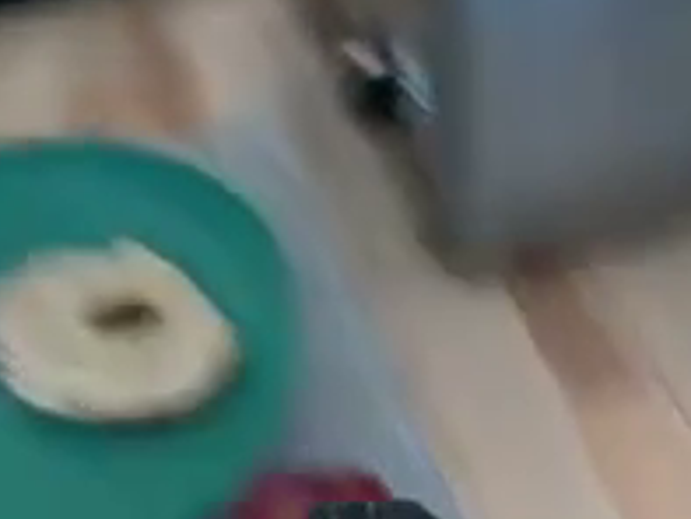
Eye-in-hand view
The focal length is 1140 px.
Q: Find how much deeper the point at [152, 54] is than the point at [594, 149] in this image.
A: 19.1cm
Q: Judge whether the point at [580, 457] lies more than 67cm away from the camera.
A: no
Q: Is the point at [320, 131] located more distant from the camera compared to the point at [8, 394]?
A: yes
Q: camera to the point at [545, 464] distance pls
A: 41.6cm
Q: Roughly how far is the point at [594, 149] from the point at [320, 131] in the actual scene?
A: 16.5cm
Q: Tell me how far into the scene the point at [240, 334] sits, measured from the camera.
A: 45.3cm
